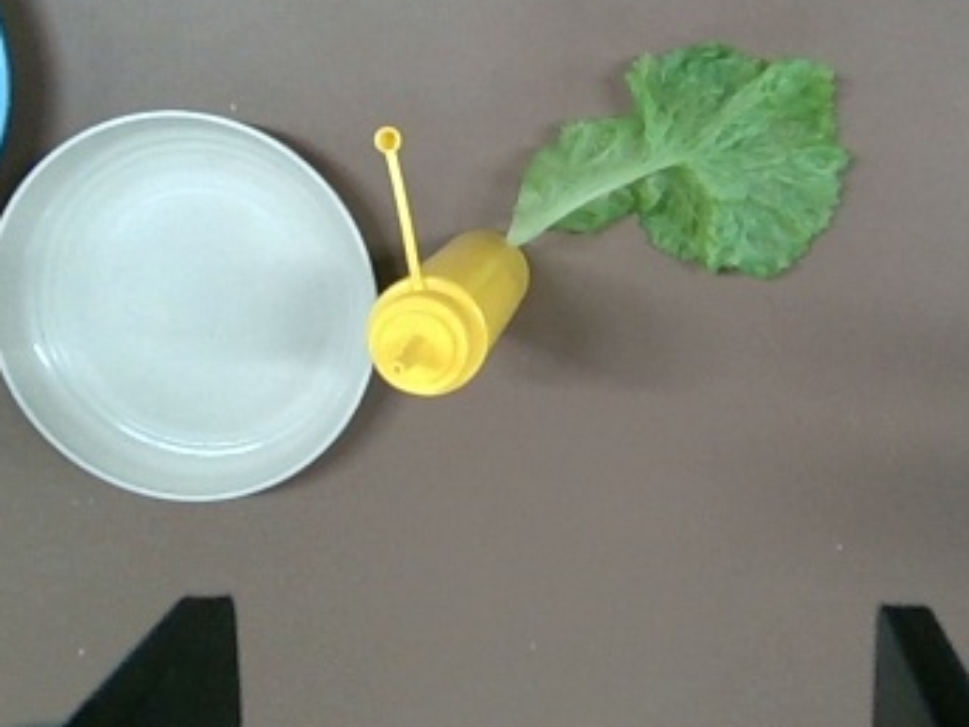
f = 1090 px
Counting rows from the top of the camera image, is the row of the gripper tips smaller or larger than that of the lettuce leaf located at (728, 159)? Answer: The row number is larger for the gripper tips.
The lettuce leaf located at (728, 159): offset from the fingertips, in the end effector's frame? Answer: Shift 5.8 cm right, 5.3 cm up and 37.8 cm forward.
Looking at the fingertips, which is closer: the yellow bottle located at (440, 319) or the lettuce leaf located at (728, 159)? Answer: The yellow bottle sits closer.
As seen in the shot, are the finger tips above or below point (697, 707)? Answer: In the shot, the finger tips are above point (697, 707).
